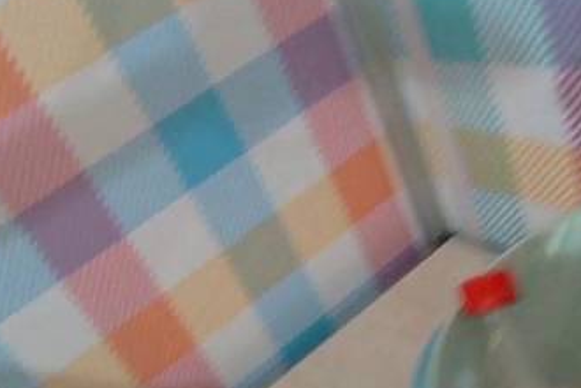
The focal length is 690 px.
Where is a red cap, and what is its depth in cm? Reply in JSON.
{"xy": [488, 291], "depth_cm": 36.8}
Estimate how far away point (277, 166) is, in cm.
84.9
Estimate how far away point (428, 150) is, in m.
0.916
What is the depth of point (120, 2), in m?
0.696
